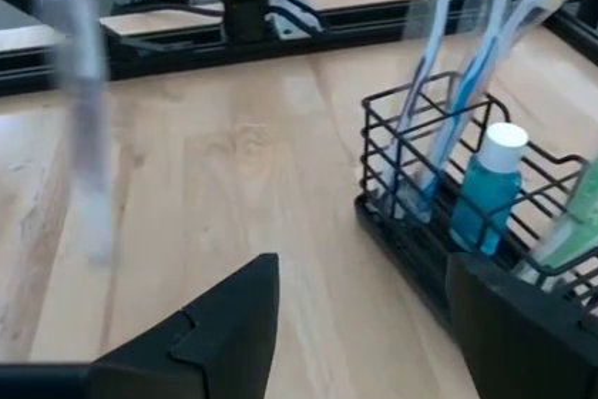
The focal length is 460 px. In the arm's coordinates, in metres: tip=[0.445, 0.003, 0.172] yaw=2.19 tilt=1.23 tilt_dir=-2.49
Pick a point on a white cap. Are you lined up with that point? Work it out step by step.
White cap: pixel (504, 144)
Where the gripper would land, going straight down: below the image
Gap right in the image ≈ 0.085 m
Gap up in the image ≈ 0.132 m
Image right, in the arm's axes = (cos(yaw), sin(yaw)) = (cos(2.19), sin(2.19)) = (-0.580, 0.814)
Image up, in the arm's axes = (-sin(yaw), cos(yaw)) = (-0.814, -0.580)
Move = gap right · image right + gap up · image up = 0.085 · (-0.580, 0.814) + 0.132 · (-0.814, -0.580) = (-0.157, -0.007) m
Goal = tip + move = (0.445, 0.003) + (-0.157, -0.007) = (0.288, -0.004) m
Distance to move = √((-0.157)² + (-0.007)²) = 0.157 m
Lined up (within 0.02 m)? 0.157 ≥ 0.02, so no
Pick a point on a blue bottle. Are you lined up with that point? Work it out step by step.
Blue bottle: pixel (491, 184)
Where the gripper would land, going straight down: below the image
Gap right in the image ≈ 0.081 m
Gap up in the image ≈ 0.131 m
Image right, in the arm's axes = (cos(yaw), sin(yaw)) = (cos(2.19), sin(2.19)) = (-0.580, 0.814)
Image up, in the arm's axes = (-sin(yaw), cos(yaw)) = (-0.814, -0.580)
Move = gap right · image right + gap up · image up = 0.081 · (-0.580, 0.814) + 0.131 · (-0.814, -0.580) = (-0.154, -0.010) m
Goal = tip + move = (0.445, 0.003) + (-0.154, -0.010) = (0.291, -0.007) m
Distance to move = √((-0.154)² + (-0.010)²) = 0.154 m
Lined up (within 0.02 m)? 0.154 ≥ 0.02, so no
